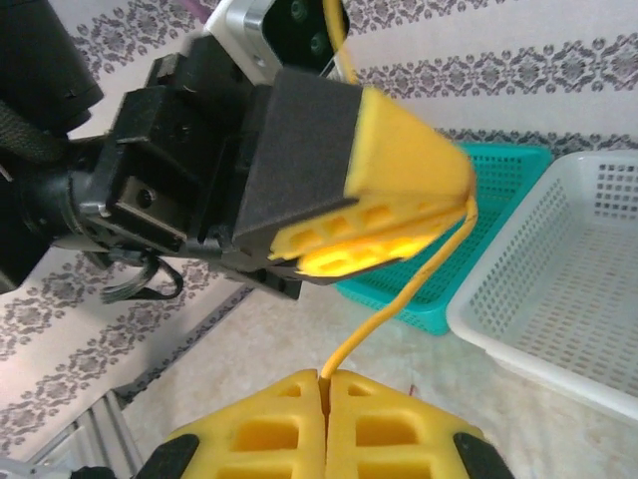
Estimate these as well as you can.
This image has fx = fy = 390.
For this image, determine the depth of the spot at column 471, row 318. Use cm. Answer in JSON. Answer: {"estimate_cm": 44.1}
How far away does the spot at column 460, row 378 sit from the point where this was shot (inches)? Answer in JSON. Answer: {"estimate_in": 18.8}
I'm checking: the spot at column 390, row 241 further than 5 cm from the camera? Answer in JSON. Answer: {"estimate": true}
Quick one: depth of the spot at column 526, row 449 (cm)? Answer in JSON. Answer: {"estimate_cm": 39.4}
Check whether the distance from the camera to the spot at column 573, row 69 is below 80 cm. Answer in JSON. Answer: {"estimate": true}
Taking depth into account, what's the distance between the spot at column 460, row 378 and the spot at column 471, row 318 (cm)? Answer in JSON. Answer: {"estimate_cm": 8.9}
